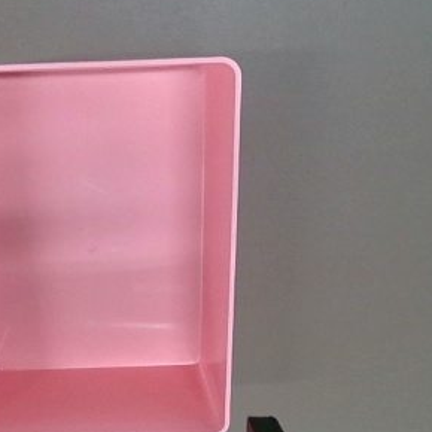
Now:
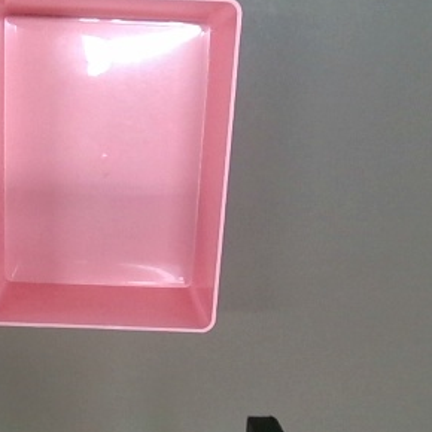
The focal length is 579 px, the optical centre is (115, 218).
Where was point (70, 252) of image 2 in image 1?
[59, 336]
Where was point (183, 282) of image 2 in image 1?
[191, 358]
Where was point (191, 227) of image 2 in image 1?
[195, 299]
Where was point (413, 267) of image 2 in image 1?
out of view
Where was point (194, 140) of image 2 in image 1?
[192, 205]
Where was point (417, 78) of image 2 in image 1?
out of view
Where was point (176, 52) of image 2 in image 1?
[165, 106]
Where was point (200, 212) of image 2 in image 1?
[204, 285]
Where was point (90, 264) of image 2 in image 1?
[82, 347]
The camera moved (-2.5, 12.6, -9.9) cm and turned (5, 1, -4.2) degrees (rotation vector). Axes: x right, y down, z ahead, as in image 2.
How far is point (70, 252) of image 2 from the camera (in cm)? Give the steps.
Same point in image 1: (59, 336)
Lens distortion: small
Without the rotation = (59, 336) rotated by (-5, -1, 4.2) degrees = (37, 385)
Disparity in y = 385 - 252 = 133 px
Pixels from centre = 385 - 218 = 167 px
Depth = (focal length · move down - pixels from centre · move ahead) / disparity = (579 · 12.6 - 167 · (-9.9)) / 133 = (7295.4 - (-1653.3)) / 133 = 8948.7 / 133 = 67.3 cm
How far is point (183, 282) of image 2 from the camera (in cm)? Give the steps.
Same point in image 1: (191, 358)
Lens distortion: small
Without the rotation = (191, 358) rotated by (-5, -1, 4.2) degrees = (170, 417)
Disparity in y = 417 - 282 = 135 px
Pixels from centre = 417 - 218 = 199 px
Depth = (focal length · move down - pixels from centre · move ahead) / disparity = (579 · 12.6 - 199 · (-9.9)) / 135 = (7295.4 - (-1970.1)) / 135 = 9265.5 / 135 = 68.6 cm
